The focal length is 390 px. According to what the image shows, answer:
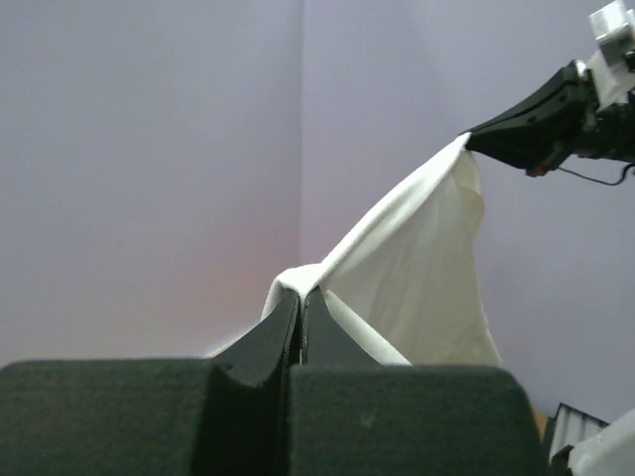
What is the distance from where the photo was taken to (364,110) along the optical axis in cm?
92.7

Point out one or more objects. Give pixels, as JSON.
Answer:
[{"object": "large cream-white cloth t-shirt", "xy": [417, 268]}]

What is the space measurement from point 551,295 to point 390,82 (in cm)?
57.2

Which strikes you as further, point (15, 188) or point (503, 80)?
point (503, 80)

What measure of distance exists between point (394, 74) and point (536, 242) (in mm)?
469

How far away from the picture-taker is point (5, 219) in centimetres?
56.2

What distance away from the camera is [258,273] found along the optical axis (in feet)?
3.467

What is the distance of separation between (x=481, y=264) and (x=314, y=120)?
1.795 feet

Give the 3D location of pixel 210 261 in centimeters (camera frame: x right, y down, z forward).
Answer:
(-25.6, 4.3, 90.9)

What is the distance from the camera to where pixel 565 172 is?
71.4cm

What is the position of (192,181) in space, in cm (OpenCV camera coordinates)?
(-26.3, -12.6, 80.4)

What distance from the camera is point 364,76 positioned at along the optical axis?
89.9 centimetres

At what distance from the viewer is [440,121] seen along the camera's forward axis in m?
0.834

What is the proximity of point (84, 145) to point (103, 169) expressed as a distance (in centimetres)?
4.9

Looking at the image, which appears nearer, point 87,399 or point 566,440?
point 87,399

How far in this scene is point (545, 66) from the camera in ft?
2.284

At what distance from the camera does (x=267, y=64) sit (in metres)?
0.869

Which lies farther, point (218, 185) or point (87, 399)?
point (218, 185)
